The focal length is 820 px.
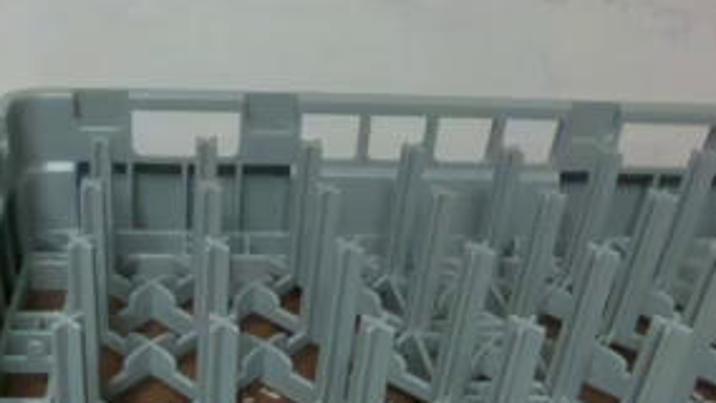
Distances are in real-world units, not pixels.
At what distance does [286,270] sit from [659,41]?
0.340 meters

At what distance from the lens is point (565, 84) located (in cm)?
62.7

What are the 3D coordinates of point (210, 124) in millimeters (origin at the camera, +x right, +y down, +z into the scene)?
(-84, -43, 461)

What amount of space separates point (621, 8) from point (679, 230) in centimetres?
21.1

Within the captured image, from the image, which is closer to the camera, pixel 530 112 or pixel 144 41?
pixel 530 112

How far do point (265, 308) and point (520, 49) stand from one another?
296 millimetres

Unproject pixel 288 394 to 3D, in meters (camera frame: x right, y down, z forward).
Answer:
(-0.031, 0.087, 0.362)

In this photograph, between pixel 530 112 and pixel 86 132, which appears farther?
pixel 530 112

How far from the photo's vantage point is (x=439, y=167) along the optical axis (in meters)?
0.444

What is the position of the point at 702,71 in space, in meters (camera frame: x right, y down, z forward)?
(0.242, -0.091, 0.641)

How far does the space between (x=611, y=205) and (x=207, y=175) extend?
226 mm

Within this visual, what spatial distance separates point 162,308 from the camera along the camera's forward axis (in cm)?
39.8

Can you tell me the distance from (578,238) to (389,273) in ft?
0.355

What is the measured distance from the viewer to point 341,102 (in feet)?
1.459

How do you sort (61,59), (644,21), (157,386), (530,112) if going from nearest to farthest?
1. (157,386)
2. (530,112)
3. (61,59)
4. (644,21)

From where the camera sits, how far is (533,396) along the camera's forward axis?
37.6cm

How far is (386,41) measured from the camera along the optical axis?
1.932 ft

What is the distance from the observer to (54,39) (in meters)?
0.543

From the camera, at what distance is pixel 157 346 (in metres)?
0.367

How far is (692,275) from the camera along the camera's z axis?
48.3cm

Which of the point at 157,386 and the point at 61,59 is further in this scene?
the point at 61,59

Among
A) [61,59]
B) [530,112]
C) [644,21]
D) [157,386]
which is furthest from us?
[644,21]

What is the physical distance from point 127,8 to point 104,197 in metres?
0.198
